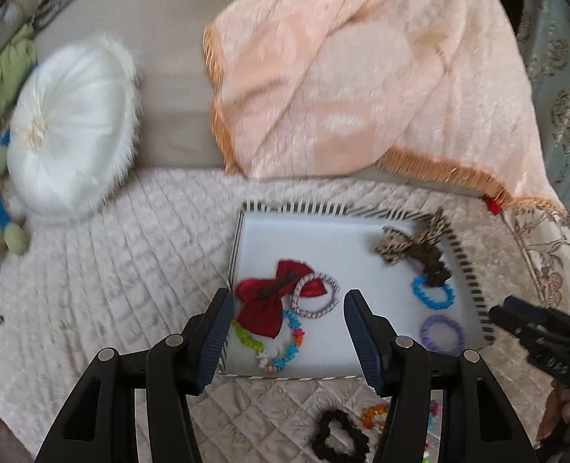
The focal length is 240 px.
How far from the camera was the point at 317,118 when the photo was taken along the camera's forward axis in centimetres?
37.6

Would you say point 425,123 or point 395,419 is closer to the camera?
point 395,419

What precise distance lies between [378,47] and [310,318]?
17.61 inches

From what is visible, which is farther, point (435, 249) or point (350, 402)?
point (435, 249)

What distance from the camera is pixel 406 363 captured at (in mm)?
62

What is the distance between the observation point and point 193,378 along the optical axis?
6.1 cm

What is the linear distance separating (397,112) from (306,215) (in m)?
0.234

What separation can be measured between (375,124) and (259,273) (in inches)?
11.72

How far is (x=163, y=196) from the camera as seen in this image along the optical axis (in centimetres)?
39.5

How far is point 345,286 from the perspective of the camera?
0.948ft

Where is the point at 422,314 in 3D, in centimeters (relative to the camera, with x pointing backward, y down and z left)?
(-26.5, 10.6, -17.8)

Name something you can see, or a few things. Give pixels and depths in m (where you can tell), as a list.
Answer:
- quilted cream cover (113, 275): 0.277 m
- tray (473, 279): 0.268 m
- multicoloured bead bracelet (286, 344)
- red satin bow (263, 303): 0.247 m
- black scrunchie (339, 439): 0.168 m
- silvery braided bangle (316, 299)

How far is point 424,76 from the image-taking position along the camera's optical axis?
303 mm

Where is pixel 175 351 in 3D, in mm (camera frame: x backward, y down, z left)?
(-68, 40, 37)

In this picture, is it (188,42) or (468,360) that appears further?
(188,42)

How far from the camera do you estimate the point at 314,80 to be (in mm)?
347

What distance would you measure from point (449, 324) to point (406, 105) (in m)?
0.342

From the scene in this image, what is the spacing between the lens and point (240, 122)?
375 millimetres
